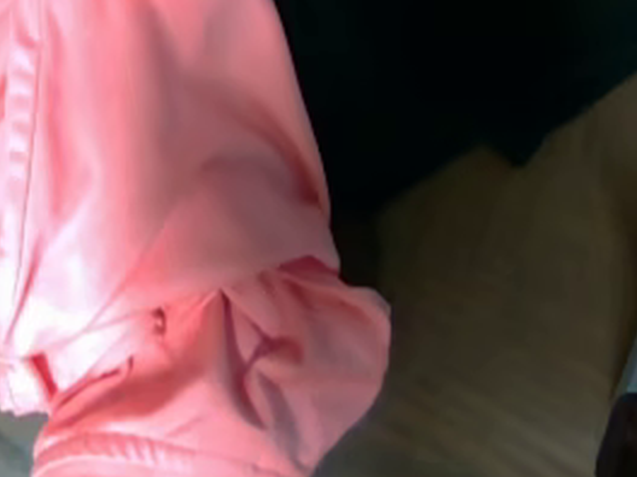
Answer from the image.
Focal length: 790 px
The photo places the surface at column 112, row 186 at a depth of 22 cm.
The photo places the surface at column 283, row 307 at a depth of 24 cm.
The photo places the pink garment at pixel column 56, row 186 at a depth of 22 cm.
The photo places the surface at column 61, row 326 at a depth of 22 cm.
